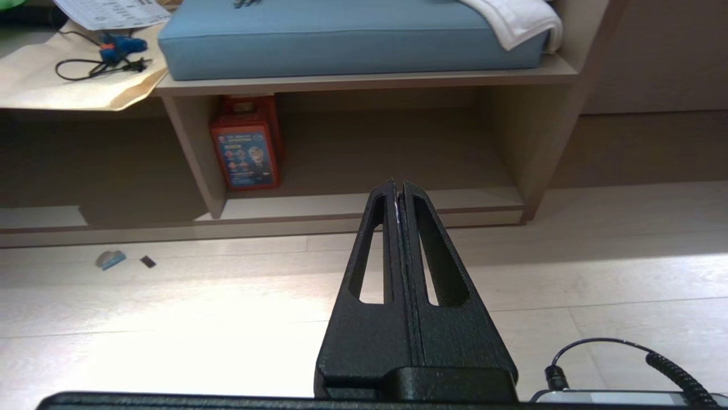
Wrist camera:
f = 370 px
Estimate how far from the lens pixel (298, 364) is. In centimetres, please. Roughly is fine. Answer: 74 cm
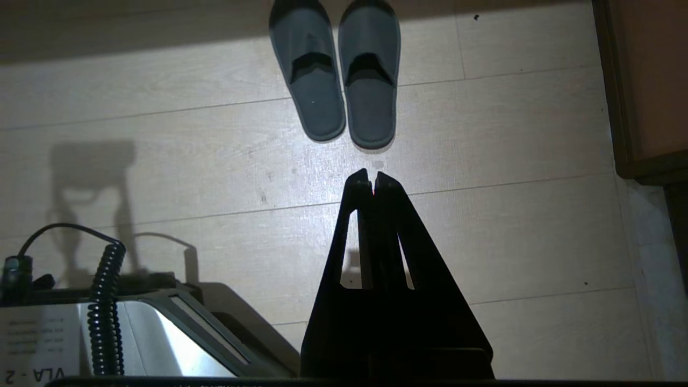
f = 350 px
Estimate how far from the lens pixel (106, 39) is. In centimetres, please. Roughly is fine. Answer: 64 cm
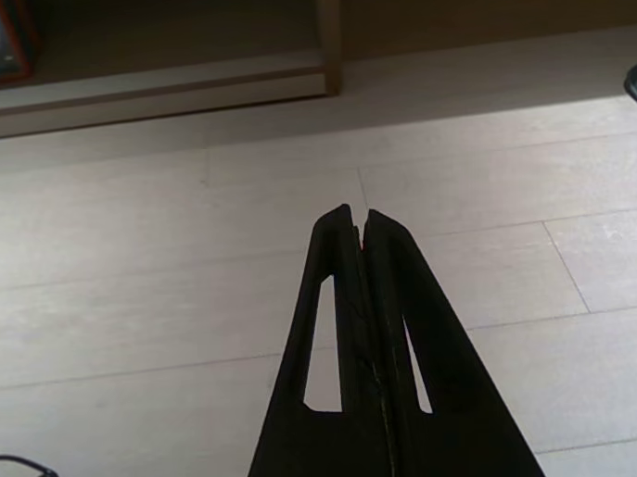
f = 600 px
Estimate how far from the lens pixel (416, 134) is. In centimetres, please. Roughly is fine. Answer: 120 cm
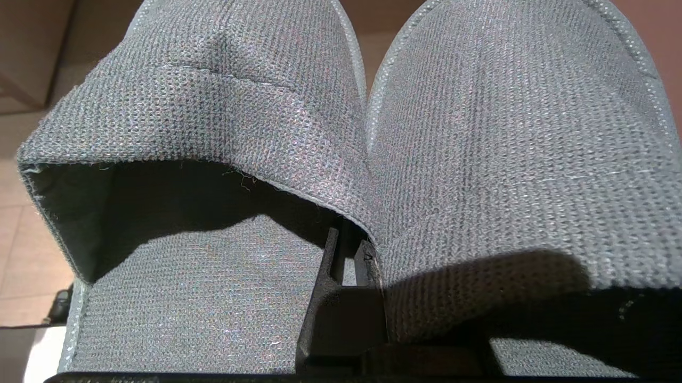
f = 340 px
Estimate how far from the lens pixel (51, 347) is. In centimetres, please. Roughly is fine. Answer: 40 cm
